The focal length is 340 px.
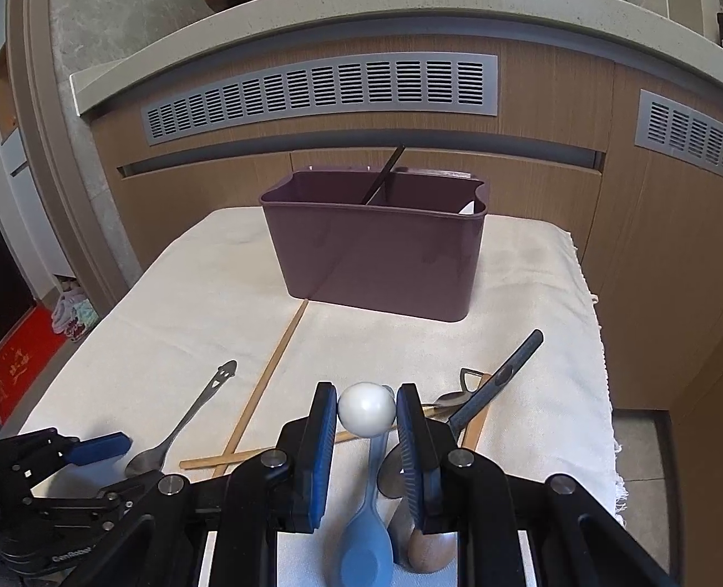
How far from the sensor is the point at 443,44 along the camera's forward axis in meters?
0.318

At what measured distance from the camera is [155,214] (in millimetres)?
622

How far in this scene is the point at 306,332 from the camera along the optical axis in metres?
0.297

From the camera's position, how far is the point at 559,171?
0.368 meters

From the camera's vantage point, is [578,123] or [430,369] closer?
[430,369]

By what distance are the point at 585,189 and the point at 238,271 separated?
0.453 metres

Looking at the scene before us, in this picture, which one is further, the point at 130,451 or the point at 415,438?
the point at 130,451

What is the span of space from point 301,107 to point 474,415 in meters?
0.427

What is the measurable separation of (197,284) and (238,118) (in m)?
0.265

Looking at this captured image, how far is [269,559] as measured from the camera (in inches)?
1.85

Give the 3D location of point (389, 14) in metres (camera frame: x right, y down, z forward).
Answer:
(0.031, -0.329, 0.301)

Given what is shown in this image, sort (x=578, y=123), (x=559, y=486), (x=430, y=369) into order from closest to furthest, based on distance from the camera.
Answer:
(x=559, y=486) < (x=430, y=369) < (x=578, y=123)

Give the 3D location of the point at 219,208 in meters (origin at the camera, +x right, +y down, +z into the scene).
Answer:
(-0.256, -0.156, 0.567)

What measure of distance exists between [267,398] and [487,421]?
0.161 meters

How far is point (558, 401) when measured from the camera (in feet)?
0.673

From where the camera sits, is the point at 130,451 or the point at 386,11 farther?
the point at 386,11

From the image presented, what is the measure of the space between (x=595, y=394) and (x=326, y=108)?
17.49 inches

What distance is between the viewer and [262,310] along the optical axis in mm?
325

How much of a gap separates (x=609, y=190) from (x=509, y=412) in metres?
0.351

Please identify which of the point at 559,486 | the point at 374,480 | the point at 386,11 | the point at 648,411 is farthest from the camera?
the point at 648,411

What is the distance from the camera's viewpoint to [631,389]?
55.0 centimetres

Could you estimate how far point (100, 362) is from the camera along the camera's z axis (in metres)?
0.286

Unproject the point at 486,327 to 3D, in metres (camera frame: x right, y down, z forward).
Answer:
(0.107, 0.028, 0.278)
